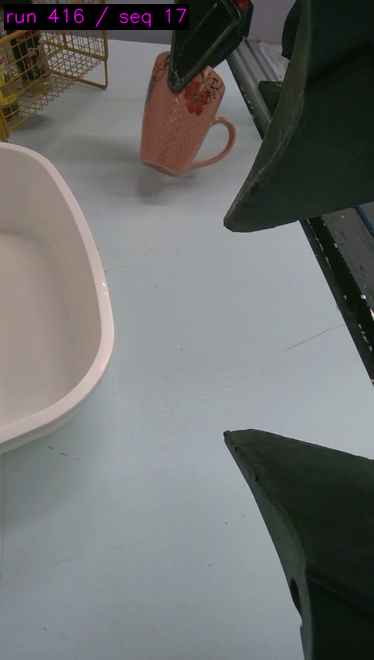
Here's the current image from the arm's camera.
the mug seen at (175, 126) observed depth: 35.7 centimeters
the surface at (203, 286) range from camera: 34.2 centimeters
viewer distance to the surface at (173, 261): 35.6 centimeters
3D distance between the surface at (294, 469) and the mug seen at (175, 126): 36.5 centimeters
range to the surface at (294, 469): 10.6 centimeters
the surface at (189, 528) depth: 22.9 centimeters
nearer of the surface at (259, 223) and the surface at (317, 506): the surface at (317, 506)
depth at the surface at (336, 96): 6.2 centimeters
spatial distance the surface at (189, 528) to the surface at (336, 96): 24.8 centimeters
